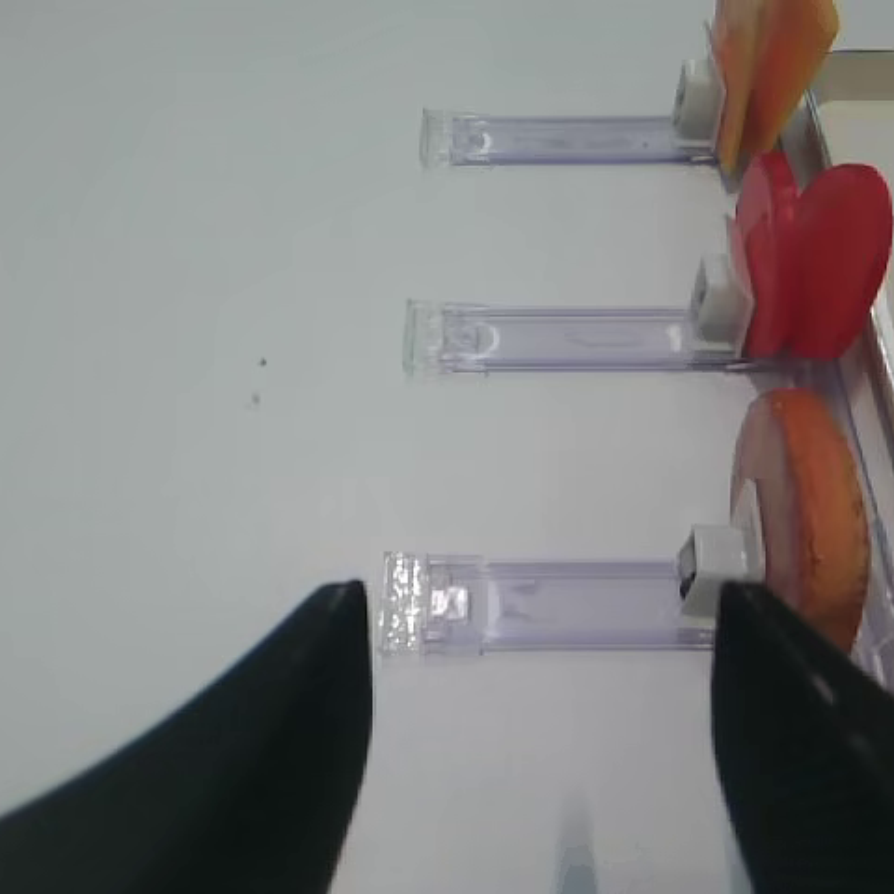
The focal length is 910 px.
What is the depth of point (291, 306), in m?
0.42
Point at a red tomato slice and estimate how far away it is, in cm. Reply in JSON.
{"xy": [846, 215], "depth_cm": 33.3}
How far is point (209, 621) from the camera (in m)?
0.33
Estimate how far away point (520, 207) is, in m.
0.46
